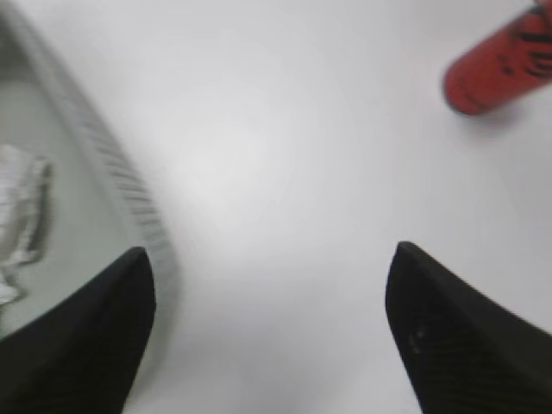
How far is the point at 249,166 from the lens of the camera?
0.319m

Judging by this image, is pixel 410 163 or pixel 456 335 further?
pixel 410 163

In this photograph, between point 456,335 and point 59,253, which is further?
point 59,253

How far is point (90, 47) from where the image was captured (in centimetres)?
32.1

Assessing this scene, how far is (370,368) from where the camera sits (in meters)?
0.311

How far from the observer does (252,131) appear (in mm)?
323

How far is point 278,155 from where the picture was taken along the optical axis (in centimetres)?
32.2

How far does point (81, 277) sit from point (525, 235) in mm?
331

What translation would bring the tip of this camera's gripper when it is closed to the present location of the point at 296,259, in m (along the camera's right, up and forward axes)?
(0.015, -0.025, 0.193)

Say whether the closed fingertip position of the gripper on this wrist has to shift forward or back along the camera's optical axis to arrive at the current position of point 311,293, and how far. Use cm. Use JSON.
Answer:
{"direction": "forward", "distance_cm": 19.2}

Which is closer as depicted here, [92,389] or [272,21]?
[92,389]

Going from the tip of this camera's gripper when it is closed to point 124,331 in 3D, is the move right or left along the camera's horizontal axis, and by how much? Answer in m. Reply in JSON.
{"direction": "left", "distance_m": 0.034}

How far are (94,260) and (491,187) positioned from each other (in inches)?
11.85

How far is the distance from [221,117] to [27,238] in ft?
0.519

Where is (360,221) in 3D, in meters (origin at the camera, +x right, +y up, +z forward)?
(0.063, -0.023, 0.322)

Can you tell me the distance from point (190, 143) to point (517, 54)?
22.1cm

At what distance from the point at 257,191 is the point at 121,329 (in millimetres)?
224

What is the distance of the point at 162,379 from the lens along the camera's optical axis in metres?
0.298

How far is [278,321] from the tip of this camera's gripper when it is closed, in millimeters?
200

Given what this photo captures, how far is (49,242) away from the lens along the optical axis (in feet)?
0.962

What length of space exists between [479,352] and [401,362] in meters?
0.264

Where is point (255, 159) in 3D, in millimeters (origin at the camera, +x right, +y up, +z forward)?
(-17, 24, 320)

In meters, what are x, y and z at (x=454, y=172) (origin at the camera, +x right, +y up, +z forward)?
(0.138, 0.015, 0.333)

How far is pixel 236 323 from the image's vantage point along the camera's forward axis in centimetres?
30.6

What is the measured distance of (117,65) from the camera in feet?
1.053
